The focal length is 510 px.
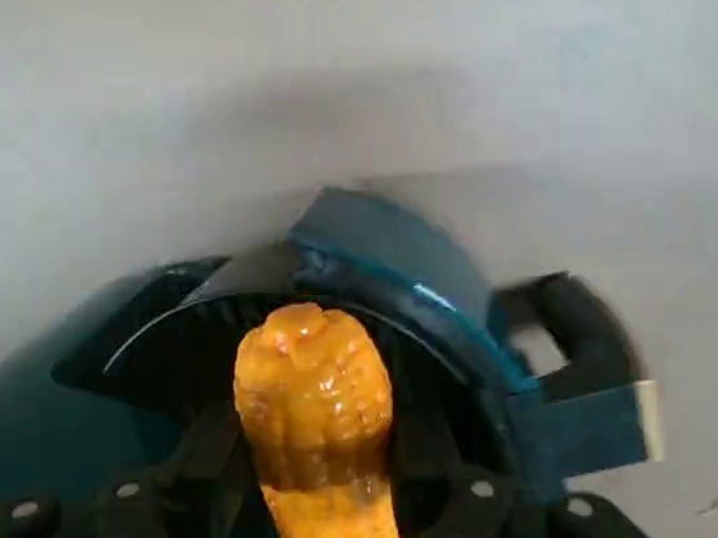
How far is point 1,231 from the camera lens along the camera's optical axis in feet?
1.077

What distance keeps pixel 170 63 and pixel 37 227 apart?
14.4 cm

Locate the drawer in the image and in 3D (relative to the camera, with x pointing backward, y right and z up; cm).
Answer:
[383, 282], at (-17.5, 0.8, -0.5)

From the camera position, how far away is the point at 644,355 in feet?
0.998

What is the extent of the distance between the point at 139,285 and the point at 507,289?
0.737 ft

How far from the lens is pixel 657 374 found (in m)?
0.307

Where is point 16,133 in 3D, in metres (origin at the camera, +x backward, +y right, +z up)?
(-0.302, -0.209, 0.083)

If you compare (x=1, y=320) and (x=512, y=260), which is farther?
(x=1, y=320)

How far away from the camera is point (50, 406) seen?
0.191 m

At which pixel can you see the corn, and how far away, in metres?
[316, 401], 0.121 metres

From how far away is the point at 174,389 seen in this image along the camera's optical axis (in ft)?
0.680

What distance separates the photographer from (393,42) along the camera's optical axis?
26.0 cm

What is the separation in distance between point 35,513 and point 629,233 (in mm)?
289

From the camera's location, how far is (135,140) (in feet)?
0.967

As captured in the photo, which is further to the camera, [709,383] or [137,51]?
[709,383]

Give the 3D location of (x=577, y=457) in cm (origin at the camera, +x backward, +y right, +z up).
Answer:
(-19.1, 8.2, -7.1)

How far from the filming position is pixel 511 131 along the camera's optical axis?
0.881 ft

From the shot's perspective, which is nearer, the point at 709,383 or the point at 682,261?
the point at 682,261

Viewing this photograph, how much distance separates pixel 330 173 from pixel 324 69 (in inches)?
2.19
